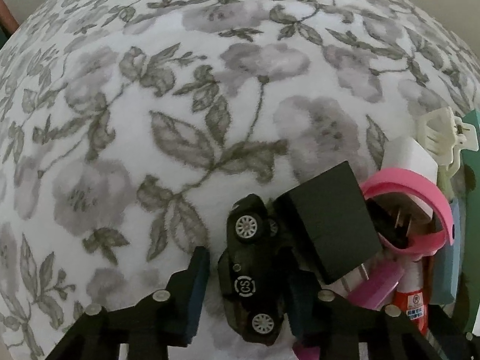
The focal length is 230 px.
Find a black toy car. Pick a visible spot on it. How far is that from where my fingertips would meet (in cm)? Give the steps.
Where the fingertips would meet: at (240, 254), depth ≈ 13.1 cm
Black toy car: at (251, 276), depth ≈ 9.7 cm
Ahead = object depth - fingertip depth = 9.7 - 13.1 = -3.4 cm
Right of the fingertips ≈ 0.5 cm
Down from the fingertips ≈ 0.1 cm
Straight-line distance = √(ahead² + right² + down²) = √((-3.4)² + 0.5² + 0.1²) = 3.4 cm
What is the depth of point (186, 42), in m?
0.162
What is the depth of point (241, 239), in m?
0.104
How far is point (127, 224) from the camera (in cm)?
13.0
